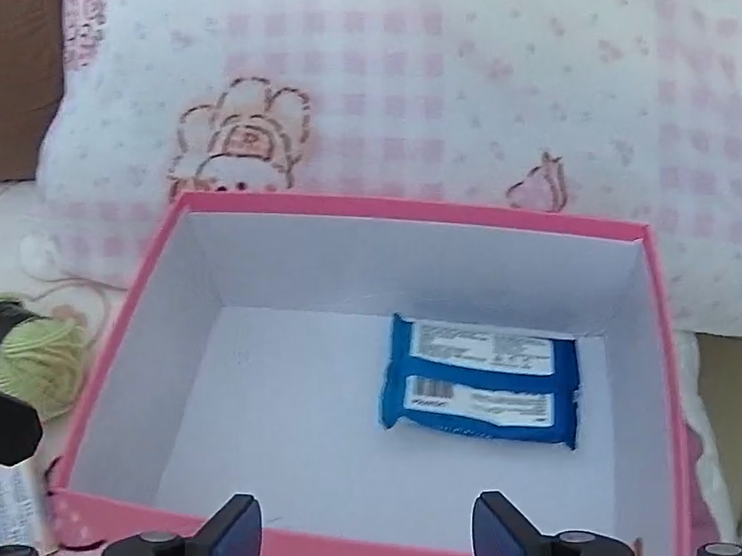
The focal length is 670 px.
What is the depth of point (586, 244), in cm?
37.0
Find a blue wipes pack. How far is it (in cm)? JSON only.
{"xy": [462, 380], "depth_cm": 39.9}
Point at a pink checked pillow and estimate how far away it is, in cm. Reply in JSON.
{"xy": [532, 5], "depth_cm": 37.2}
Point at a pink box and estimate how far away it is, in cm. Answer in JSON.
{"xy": [239, 368], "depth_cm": 44.1}
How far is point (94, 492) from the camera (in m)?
0.313
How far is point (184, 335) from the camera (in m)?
0.413
